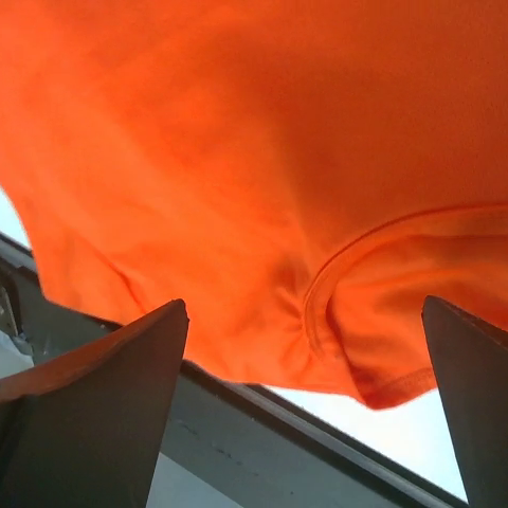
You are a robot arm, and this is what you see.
**Question:** The collar @ column 434, row 223 within 33 millimetres of the fingers' ends? Reply YES or NO.
**Answer:** NO

